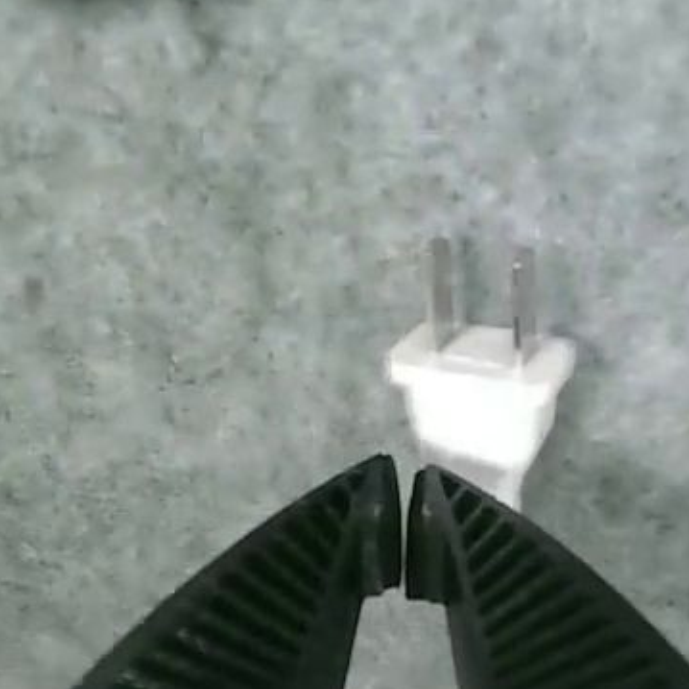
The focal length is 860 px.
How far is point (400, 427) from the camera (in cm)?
14.0
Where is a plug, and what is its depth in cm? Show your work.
Location: (484, 394)
Endpoints: (403, 337), (559, 391)
Apparent size = sqrt((559 - 403)^2 + (391 - 337)^2) = 165 px
Actual size: about 2.5 cm
Depth = focal length * actual size / apparent size = 860 * 2.5 / 165 = 13.0 cm
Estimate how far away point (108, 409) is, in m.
0.15
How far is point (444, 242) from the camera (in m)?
0.12
